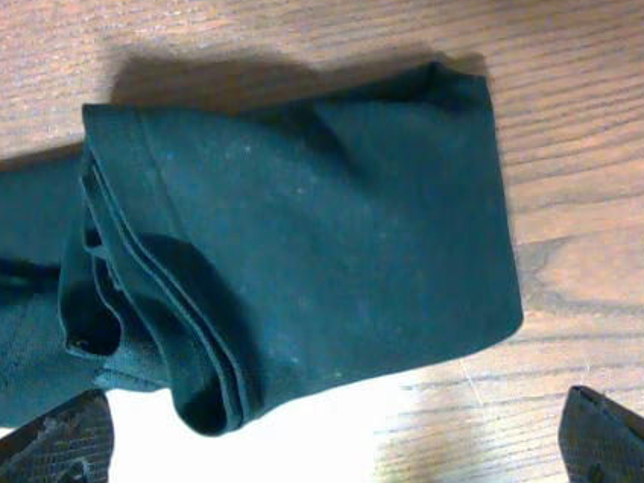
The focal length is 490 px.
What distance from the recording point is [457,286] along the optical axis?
206 millimetres

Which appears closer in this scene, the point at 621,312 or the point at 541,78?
the point at 541,78

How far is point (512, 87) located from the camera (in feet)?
0.703

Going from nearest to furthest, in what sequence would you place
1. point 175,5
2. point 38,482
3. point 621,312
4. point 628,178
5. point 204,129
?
point 38,482, point 204,129, point 175,5, point 628,178, point 621,312

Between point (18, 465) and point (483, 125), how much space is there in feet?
0.612

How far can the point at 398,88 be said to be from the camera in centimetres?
21.1

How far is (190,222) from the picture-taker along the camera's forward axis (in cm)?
19.1

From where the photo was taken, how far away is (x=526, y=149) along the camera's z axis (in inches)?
8.75

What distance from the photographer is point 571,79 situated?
8.40 inches

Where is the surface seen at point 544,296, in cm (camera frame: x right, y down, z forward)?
(11.2, 2.8, 24.5)

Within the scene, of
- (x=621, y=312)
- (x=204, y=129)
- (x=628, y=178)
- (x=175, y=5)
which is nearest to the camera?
(x=204, y=129)

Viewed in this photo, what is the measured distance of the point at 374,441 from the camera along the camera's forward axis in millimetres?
269

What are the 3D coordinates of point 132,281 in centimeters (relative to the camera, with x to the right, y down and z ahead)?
(-7.2, 1.5, 18.9)

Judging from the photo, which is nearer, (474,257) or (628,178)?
(474,257)

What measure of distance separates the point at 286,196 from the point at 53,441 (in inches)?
4.93

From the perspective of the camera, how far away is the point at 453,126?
195mm

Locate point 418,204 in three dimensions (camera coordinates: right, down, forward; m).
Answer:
(0.039, -0.015, 0.196)

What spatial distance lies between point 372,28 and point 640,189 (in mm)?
146

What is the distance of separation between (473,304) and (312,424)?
0.115m

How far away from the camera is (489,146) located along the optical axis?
202 mm

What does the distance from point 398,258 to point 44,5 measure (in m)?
0.177

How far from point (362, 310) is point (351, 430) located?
0.320 ft

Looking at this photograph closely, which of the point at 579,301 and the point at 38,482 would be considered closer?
the point at 38,482
